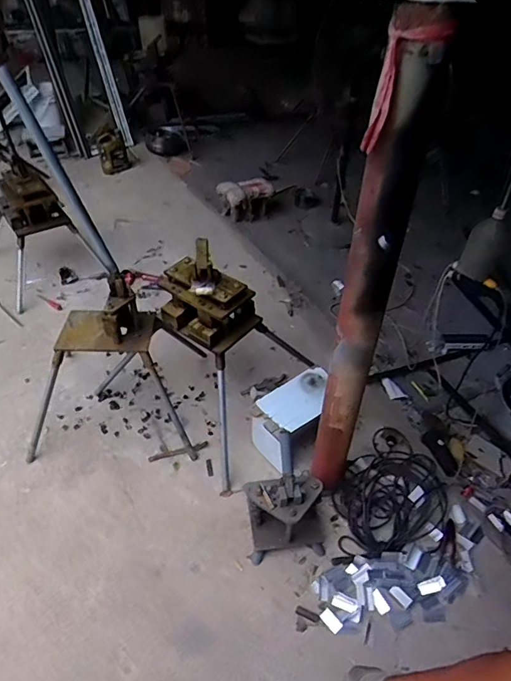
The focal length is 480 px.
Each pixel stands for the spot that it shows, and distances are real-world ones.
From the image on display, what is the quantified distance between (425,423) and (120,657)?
1.339 metres

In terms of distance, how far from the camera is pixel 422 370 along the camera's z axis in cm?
204.9

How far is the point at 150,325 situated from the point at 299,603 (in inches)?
41.15

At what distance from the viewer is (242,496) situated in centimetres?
165.0

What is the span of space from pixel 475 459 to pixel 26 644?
63.86 inches

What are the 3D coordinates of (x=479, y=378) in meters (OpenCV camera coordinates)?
(0.955, 0.165, 2.046)

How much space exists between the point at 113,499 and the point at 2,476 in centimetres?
42.0

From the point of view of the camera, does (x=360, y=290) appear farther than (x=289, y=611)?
No

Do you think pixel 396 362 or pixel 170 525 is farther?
pixel 396 362

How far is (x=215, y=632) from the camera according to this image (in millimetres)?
1344

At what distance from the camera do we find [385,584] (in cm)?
141.8

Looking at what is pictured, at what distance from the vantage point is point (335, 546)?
152.6cm

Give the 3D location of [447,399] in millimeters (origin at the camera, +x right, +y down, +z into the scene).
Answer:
(802, 248, 2001)

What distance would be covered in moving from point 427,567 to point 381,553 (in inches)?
5.64

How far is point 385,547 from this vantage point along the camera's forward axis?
58.56 inches

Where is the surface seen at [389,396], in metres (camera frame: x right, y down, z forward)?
(0.564, 0.239, 2.016)

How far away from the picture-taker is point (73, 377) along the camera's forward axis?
2.038 m

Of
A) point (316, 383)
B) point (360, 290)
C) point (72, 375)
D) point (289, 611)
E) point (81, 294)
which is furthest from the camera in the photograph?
point (81, 294)

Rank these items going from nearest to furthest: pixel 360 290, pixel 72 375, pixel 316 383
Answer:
pixel 360 290
pixel 316 383
pixel 72 375

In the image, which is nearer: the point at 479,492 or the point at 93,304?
the point at 479,492

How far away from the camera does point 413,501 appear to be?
1561mm

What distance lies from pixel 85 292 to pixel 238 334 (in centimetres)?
124.9

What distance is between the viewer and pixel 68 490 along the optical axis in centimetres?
166.1
